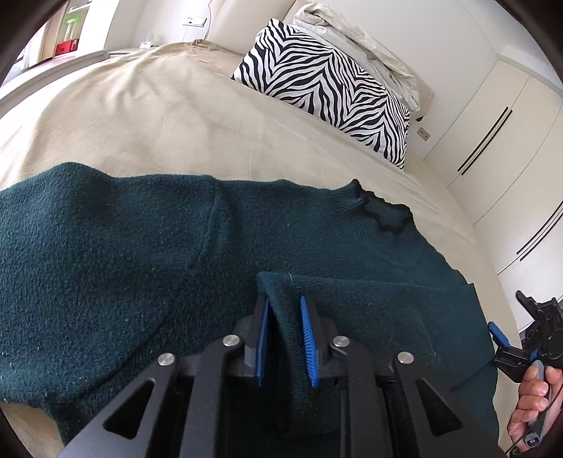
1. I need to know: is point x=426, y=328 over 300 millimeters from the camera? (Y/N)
N.
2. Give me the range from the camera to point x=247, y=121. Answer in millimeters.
Roughly 262 millimeters.
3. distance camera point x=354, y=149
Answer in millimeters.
Roughly 423 millimeters.
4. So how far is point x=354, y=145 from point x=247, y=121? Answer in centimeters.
Roughly 30 centimeters.
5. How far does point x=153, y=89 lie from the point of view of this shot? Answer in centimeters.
Roughly 22 centimeters.
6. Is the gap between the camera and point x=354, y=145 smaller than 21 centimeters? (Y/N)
N.
